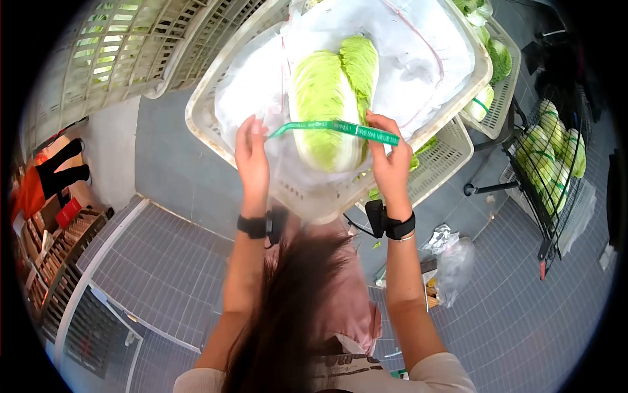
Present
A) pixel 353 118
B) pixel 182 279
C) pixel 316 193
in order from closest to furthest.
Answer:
pixel 353 118, pixel 316 193, pixel 182 279

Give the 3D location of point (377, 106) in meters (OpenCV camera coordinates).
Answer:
(0.121, -0.181, 0.347)

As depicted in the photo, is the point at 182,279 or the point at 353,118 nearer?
the point at 353,118

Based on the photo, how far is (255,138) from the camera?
299mm

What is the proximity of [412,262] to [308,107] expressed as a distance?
30.6 centimetres

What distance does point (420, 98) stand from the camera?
12.61 inches

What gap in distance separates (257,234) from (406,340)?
1.046 feet

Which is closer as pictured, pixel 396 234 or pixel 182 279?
pixel 396 234

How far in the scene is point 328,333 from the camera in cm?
35.6

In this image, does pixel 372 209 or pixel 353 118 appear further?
pixel 372 209

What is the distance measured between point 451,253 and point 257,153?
1902 millimetres

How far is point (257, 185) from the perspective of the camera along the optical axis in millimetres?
315

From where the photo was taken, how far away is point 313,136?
0.294 meters

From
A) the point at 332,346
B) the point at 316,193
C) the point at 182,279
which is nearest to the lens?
the point at 332,346

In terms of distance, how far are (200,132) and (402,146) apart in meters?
0.380

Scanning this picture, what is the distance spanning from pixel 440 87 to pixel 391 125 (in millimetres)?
185

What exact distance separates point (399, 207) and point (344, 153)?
0.399ft

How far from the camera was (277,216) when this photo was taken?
1.193 feet

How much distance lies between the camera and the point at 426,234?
4.881 feet

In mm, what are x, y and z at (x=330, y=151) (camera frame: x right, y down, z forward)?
(24, -75, 304)

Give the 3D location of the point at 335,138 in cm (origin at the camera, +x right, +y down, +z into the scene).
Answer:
(3.1, -9.3, 29.5)

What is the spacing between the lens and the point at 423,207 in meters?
1.374

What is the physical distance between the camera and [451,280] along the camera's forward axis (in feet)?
4.528
